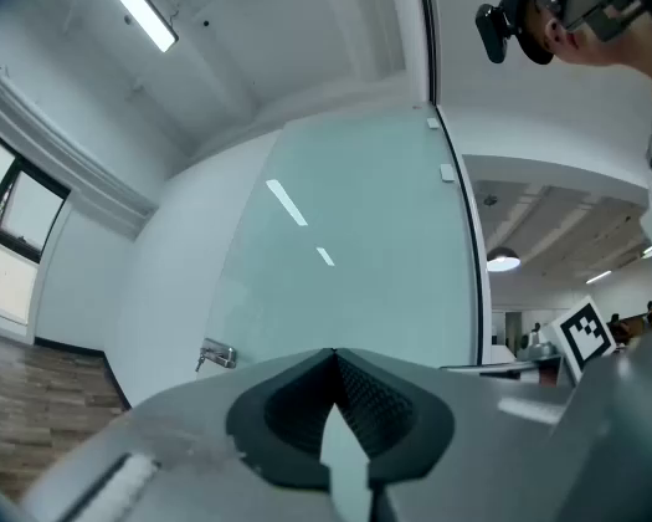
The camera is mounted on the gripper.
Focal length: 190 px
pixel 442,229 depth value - 19.7 inches
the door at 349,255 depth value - 22.4 inches
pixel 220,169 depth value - 48.3 inches
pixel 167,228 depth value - 50.4 inches
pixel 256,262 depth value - 26.7 inches
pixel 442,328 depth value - 16.5 inches
